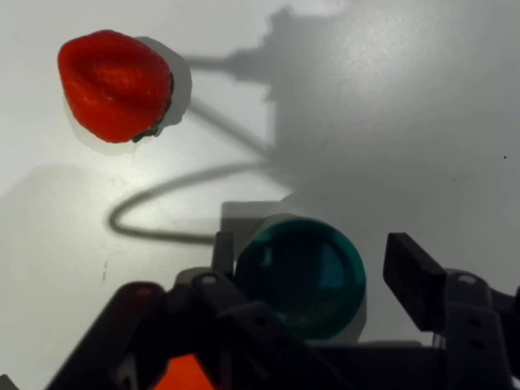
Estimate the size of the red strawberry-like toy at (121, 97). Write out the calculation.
Actual size ≈ 4.6 cm
Edges: (101, 31), (135, 141)
Size in pixels = √((135 - 101)² + (141 - 31)²) = 115 px
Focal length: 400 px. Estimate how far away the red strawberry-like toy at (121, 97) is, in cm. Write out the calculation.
Depth = focal length × actual size / size in pixels = 400 × 4.6 / 115 = 16.0 cm
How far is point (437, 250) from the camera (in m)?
0.210
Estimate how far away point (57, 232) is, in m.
0.208
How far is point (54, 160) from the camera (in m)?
0.203
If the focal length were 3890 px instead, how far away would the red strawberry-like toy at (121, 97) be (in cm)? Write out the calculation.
Depth = focal length × actual size / size in pixels = 3890 × 4.6 / 115 = 155.6 cm
